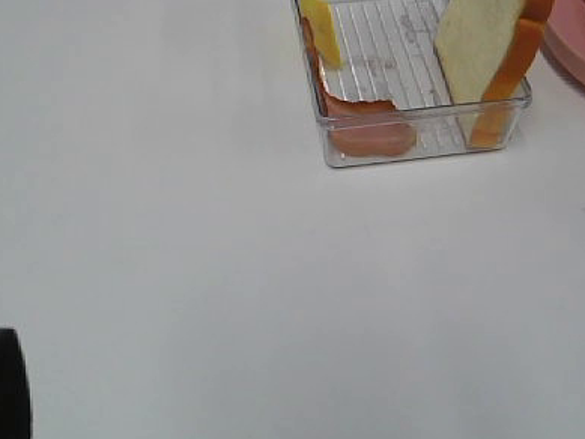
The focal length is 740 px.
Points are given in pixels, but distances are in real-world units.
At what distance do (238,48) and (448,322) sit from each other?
26.6cm

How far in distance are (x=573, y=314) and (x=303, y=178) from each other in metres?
0.181

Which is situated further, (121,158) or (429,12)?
(429,12)

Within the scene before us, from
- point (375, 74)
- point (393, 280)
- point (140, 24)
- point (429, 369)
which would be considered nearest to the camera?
point (429, 369)

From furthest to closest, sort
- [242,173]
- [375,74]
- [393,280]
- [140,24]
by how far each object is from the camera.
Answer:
1. [140,24]
2. [375,74]
3. [242,173]
4. [393,280]

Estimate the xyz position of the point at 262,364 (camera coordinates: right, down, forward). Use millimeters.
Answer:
(-16, 76, 396)

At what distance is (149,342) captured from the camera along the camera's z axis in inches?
15.99

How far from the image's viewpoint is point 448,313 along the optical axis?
1.351 feet

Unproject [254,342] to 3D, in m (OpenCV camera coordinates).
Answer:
(-0.020, 0.066, 0.404)

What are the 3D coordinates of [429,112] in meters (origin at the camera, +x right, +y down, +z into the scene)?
(0.083, -0.065, 0.443)

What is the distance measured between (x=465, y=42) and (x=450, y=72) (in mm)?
31

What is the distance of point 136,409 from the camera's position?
1.259 feet

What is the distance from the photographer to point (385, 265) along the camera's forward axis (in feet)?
1.417

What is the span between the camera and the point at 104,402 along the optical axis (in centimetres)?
38.7

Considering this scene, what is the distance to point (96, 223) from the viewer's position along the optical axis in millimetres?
456

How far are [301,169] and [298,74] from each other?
9.2 centimetres

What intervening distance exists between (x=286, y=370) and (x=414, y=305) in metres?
0.080

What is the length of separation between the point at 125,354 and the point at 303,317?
0.314 ft

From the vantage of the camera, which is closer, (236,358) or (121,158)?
(236,358)

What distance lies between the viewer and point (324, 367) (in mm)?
394

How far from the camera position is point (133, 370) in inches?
15.62

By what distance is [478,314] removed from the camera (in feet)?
1.347

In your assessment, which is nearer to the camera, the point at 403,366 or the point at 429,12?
the point at 403,366
